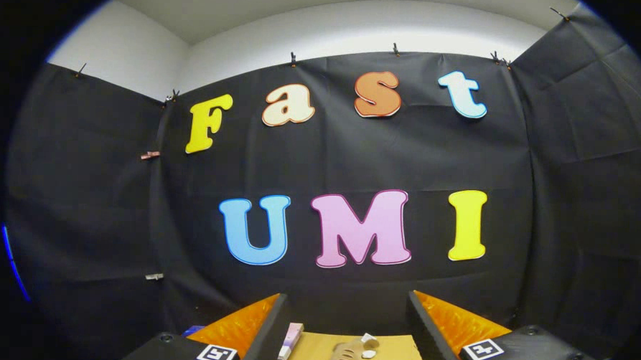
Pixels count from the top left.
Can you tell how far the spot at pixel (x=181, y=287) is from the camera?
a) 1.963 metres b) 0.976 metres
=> b) 0.976 metres
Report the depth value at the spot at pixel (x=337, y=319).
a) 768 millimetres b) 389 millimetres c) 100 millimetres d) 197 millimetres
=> a) 768 millimetres
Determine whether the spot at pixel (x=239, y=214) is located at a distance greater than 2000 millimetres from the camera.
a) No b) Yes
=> a) No
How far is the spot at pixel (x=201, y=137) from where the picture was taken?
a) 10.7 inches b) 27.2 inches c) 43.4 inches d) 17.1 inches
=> c) 43.4 inches
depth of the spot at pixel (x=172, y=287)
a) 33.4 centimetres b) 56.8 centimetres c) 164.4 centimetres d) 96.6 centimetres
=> d) 96.6 centimetres
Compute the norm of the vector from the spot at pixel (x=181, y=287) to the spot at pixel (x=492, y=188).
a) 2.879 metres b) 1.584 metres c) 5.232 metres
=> b) 1.584 metres
